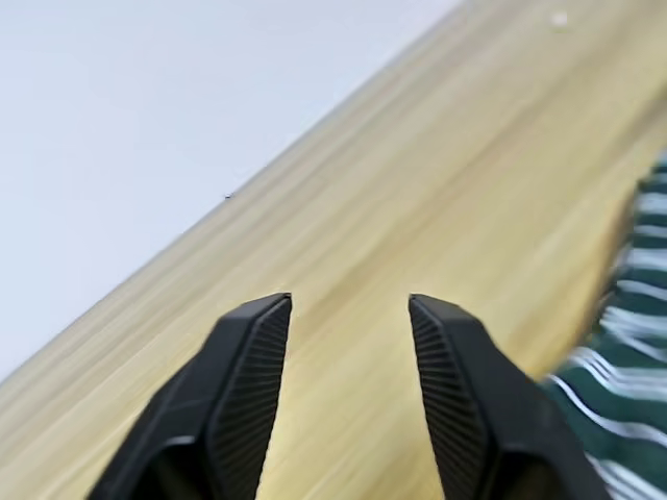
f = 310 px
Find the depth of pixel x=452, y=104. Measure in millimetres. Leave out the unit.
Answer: 428
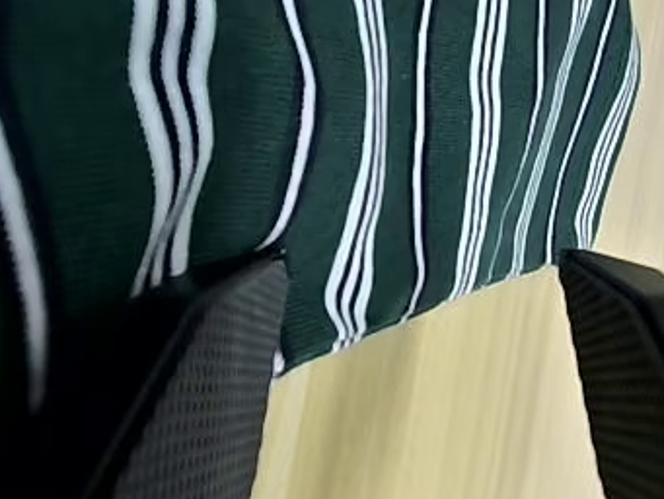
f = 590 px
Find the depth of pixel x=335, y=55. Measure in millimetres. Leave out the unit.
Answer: 102
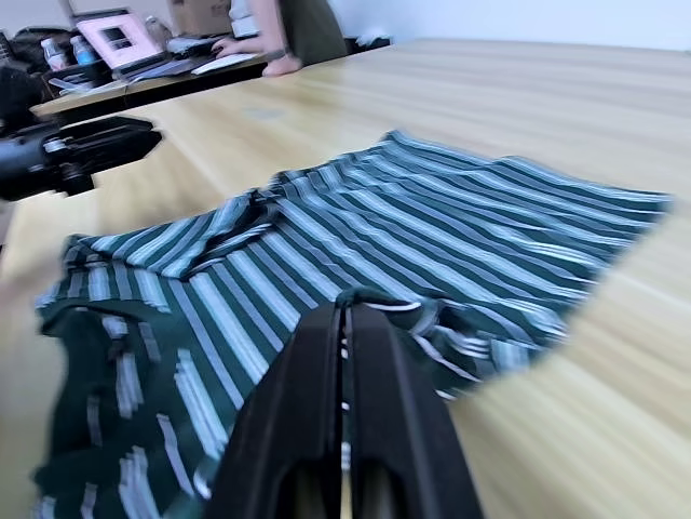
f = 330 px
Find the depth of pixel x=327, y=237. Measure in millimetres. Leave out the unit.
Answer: 269
